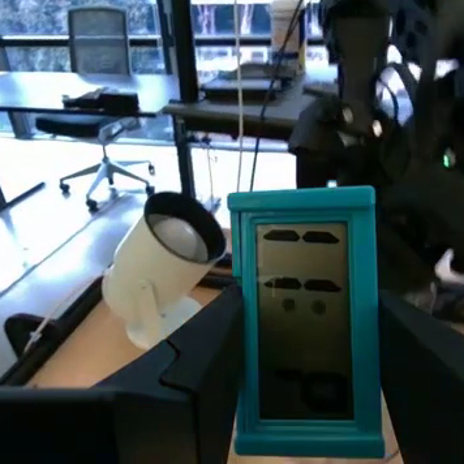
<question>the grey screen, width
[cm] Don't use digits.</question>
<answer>two centimetres</answer>
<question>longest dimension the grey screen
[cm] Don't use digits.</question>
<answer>five centimetres</answer>
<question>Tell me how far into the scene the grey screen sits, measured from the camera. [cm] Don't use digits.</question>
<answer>ten centimetres</answer>
